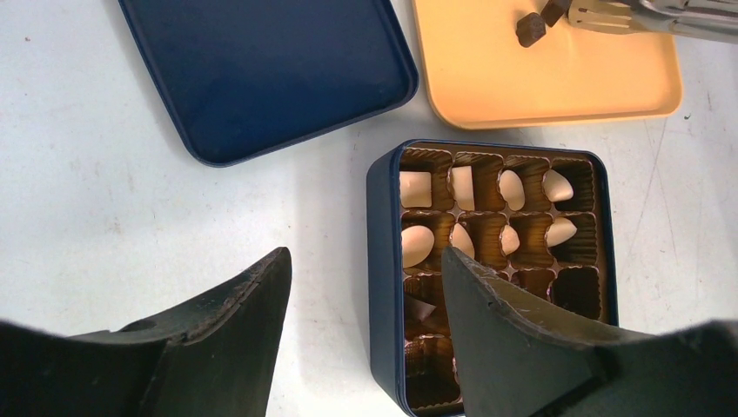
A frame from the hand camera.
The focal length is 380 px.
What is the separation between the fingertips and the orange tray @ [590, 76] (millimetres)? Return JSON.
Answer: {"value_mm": 355}
